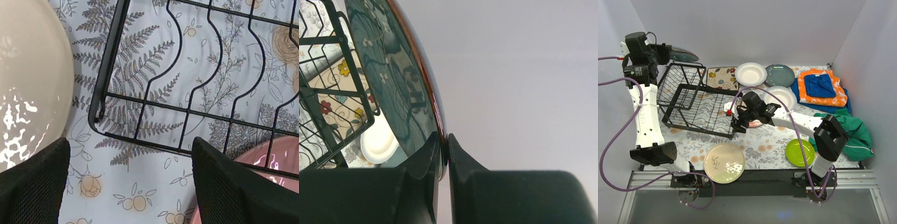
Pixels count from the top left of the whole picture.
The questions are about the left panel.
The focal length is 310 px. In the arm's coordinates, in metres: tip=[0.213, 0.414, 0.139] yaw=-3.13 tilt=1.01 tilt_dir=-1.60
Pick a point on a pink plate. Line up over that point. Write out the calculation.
Pink plate: pixel (289, 155)
Where the gripper would land: (123, 144)
Offset right in the picture ≈ 0.141 m
Offset up in the picture ≈ -0.009 m
Picture right, in the arm's axes = (cos(yaw), sin(yaw)) = (cos(-3.13), sin(-3.13)) = (-1.000, -0.012)
Picture up, in the arm's axes = (-sin(yaw), cos(yaw)) = (0.012, -1.000)
Move = offset right · picture right + offset up · picture up = 0.141 · (-1.000, -0.012) + (-0.009) · (0.012, -1.000) = (-0.141, 0.007) m
New position = tip + move = (0.213, 0.414) + (-0.141, 0.007) = (0.072, 0.421) m
Length of the move = √((-0.141)² + 0.007²) = 0.141 m
Lined up already (within 0.02 m)? 0.141 ≥ 0.02, so no
